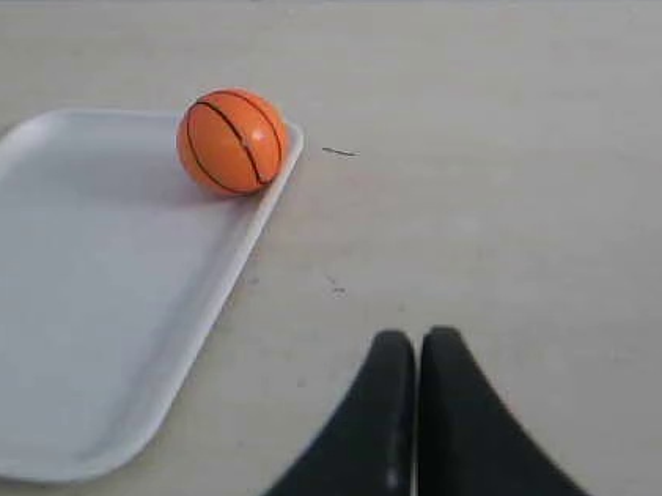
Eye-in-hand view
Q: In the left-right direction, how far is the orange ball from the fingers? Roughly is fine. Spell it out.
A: left ninety-seven millimetres
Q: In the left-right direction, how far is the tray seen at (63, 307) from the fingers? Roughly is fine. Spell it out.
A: left one hundred seventy-one millimetres
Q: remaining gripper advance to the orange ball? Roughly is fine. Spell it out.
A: two hundred ninety-three millimetres
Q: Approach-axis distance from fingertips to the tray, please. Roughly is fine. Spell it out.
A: two hundred thirty-six millimetres
